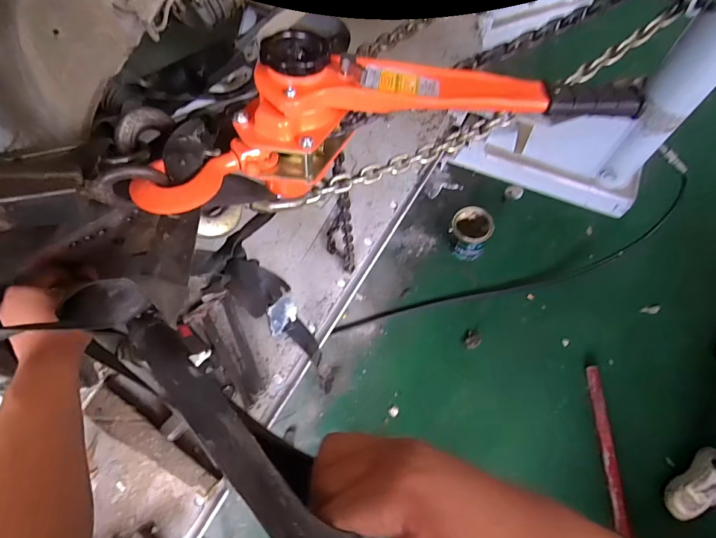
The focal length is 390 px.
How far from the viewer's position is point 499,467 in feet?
4.239

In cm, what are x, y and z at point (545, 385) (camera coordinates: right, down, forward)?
(65.2, 40.5, 135.9)

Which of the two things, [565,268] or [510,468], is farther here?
[565,268]

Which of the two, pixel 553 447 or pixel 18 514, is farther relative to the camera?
pixel 553 447

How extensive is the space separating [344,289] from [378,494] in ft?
2.796

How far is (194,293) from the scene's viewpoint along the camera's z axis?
1050 millimetres

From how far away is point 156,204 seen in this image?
0.426 m

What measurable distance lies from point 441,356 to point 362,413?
36.3cm

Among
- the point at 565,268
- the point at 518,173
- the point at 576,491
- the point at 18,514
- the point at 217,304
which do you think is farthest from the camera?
the point at 565,268

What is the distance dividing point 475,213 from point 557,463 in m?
0.928

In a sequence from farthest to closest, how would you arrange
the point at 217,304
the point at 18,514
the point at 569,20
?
the point at 217,304 > the point at 569,20 > the point at 18,514

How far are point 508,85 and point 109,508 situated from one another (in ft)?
3.568

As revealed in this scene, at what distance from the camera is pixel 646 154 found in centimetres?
119.1

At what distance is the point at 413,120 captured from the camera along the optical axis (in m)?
1.283

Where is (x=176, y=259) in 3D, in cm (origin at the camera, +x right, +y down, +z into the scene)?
(-18.8, -1.0, 40.7)

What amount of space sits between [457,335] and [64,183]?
1.365 meters

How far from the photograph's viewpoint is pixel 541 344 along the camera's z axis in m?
1.442

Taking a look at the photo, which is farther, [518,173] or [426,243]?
[426,243]

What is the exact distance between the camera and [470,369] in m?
1.435

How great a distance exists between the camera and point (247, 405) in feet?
3.030

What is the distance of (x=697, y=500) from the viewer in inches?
45.69

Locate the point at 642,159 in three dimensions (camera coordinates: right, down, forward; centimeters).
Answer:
(88.3, -33.9, 121.3)

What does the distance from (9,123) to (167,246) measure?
39.6cm
